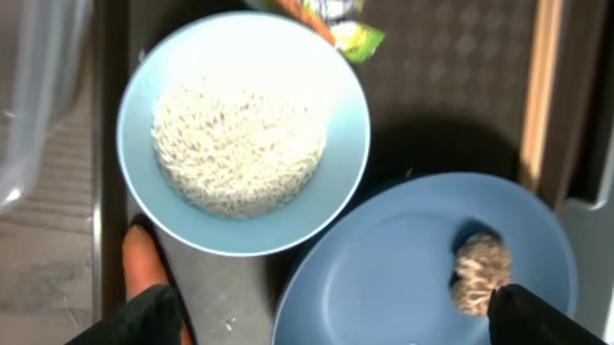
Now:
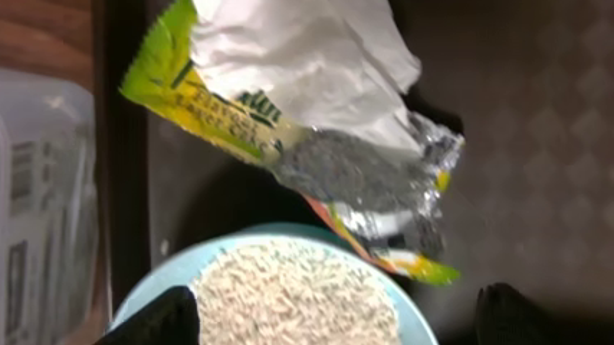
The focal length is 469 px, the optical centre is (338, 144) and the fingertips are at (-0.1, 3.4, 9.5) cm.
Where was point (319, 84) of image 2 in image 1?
out of view
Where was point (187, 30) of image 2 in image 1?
out of view
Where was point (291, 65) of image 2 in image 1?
out of view
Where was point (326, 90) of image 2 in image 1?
out of view
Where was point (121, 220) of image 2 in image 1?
[109, 27]
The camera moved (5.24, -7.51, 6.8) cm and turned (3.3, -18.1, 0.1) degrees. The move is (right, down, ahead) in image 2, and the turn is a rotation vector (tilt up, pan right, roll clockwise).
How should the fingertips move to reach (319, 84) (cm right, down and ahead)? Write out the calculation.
In image 1: out of view, so can't triangulate
Estimated depth ≈ 15.8 cm
Right of the camera = (x - centre x) × depth / focal length = (319 - 338) × 15.8 / 469 = -0.6 cm
Down from the camera = (y - centre y) × depth / focal length = (84 - 144) × 15.8 / 469 = -2.0 cm
From the fingertips = (right, down, depth) - fingertips = (-0.6, -2.0, 15.8) - (-0.1, 3.4, 9.5) = (-0.5, -5.4, 6.3) cm
If I closed now, would that point be between the fingertips? no
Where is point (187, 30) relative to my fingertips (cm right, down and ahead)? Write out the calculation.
In image 1: out of view, so can't triangulate
Estimated depth ≈ 16.1 cm
Right of the camera = (x - centre x) × depth / focal length = (187 - 338) × 16.1 / 469 = -5.2 cm
Down from the camera = (y - centre y) × depth / focal length = (30 - 144) × 16.1 / 469 = -3.9 cm
From the fingertips = (right, down, depth) - fingertips = (-5.2, -3.9, 16.1) - (-0.1, 3.4, 9.5) = (-5.1, -7.3, 6.6) cm
If I closed now, would that point be between the fingertips? no
